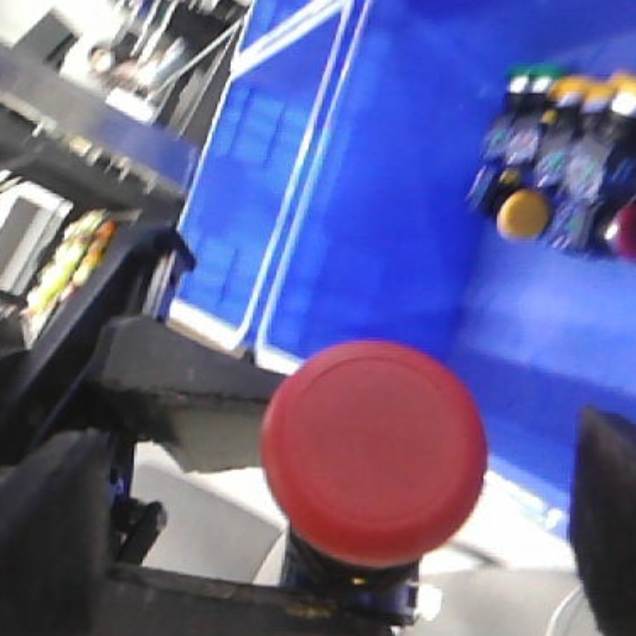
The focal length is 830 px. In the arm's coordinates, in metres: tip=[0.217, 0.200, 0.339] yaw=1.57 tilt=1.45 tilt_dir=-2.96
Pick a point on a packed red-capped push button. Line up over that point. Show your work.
Packed red-capped push button: at (373, 436)
Going straight down, the gripper lands at: (428, 520)
Error right in the image ≈ 0.000 m
Error up in the image ≈ 0.013 m
Image right, in the arm's axes = (cos(yaw), sin(yaw)) = (cos(1.57), sin(1.57)) = (0.001, 1.000)
Image up, in the arm's axes = (-sin(yaw), cos(yaw)) = (-1.000, 0.001)
Move = error right × image right + error up × image up = 0.000 × (0.001, 1.000) + 0.013 × (-1.000, 0.001) = (-0.013, 0.000) m
Goal = tip + move = (0.217, 0.200) + (-0.013, 0.000) = (0.204, 0.200) m
Length of the move = √((-0.013)² + 0.000²) = 0.013 m
Lined up already (within 0.02 m)? 0.013 < 0.02, so yes
